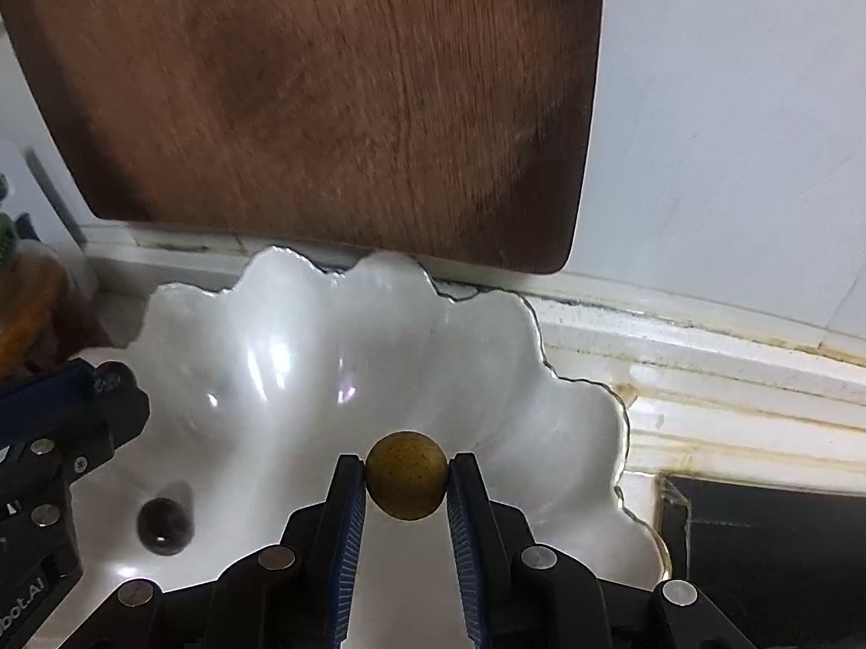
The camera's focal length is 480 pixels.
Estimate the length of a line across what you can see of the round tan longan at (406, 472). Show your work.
Actual span ≈ 2.3 cm
Opposite edges: (406, 431), (406, 521)
Apparent span = 521 - 431 = 90 px
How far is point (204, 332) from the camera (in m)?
0.233
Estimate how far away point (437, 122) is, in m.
0.138
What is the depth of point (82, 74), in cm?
15.4
